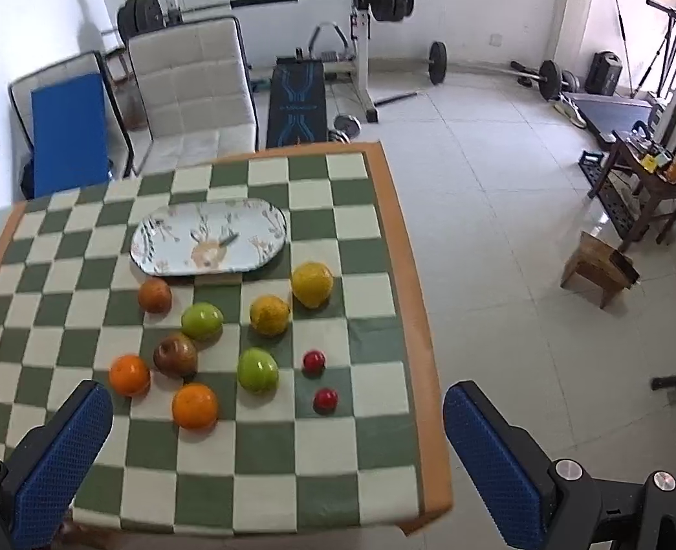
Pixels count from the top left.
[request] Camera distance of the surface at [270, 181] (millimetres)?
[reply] 778 mm
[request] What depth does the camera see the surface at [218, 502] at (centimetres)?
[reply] 44.5 cm
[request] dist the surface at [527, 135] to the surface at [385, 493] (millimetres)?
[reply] 2308 mm
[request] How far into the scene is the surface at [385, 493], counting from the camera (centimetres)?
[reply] 46.3 cm
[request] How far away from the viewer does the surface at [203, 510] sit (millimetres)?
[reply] 437 mm
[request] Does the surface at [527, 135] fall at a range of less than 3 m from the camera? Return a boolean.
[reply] true
